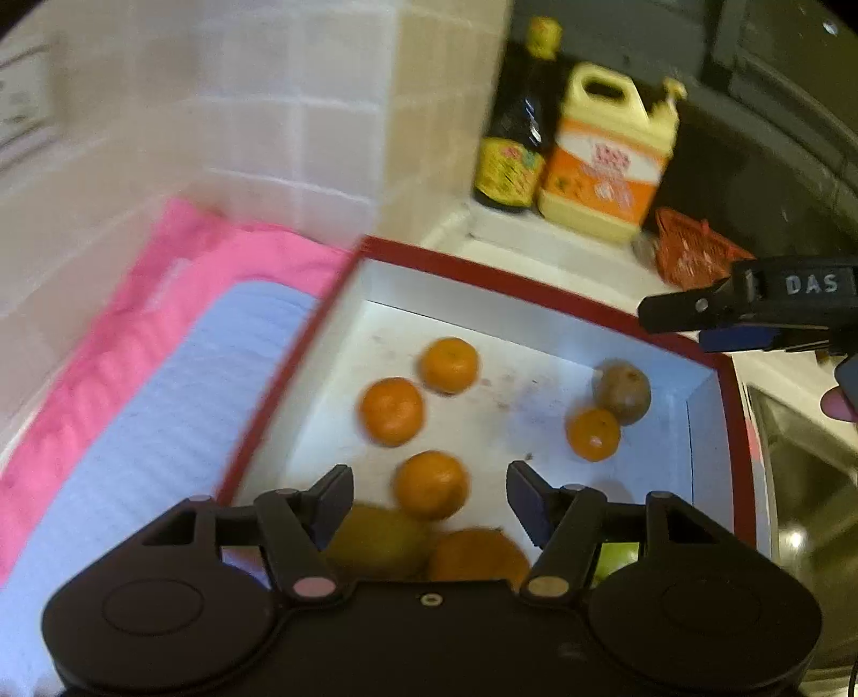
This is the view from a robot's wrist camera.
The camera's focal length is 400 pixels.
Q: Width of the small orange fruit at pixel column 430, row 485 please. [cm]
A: 4
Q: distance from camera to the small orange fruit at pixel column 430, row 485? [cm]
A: 22
